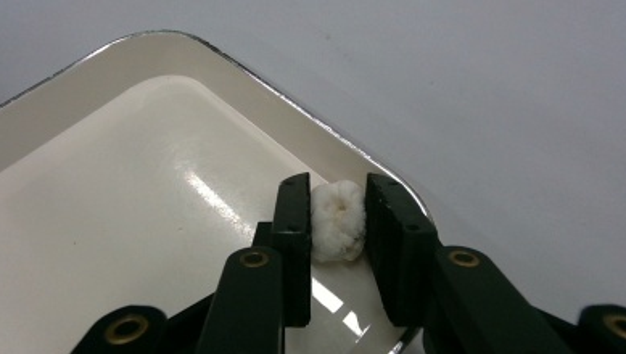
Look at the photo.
<question>Which of the two, the spot at <422, 5> or the tray floor @ <129, 197>, is further from the camera?</question>
<answer>The spot at <422, 5></answer>
<question>distance camera the spot at <493, 84>
Roughly is fine.</question>
<answer>Approximately 6 in</answer>
<question>For this image, determine the depth of the spot at <456, 58>. Roughly is fine.</question>
<answer>Approximately 6 in</answer>
<question>What is the depth value of the spot at <274, 92>? Roughly is fine.</question>
<answer>Approximately 5 in</answer>
<question>Report the point-to-point distance between the tray floor @ <129, 197> and the spot at <493, 84>. Roughly is fine.</question>
<answer>Approximately 6 in</answer>
<question>Is the spot at <113, 205> nearer to the point the photo was taken from than the spot at <343, 330>? (yes/no)</question>
<answer>No</answer>
<question>Guess how far the spot at <163, 277> is from the lens. Roughly is fine.</question>
<answer>Approximately 4 in</answer>
<question>I need the actual distance from the spot at <422, 5> to the spot at <113, 205>, not the on-screen one. Roughly is fine.</question>
<answer>Approximately 7 in</answer>
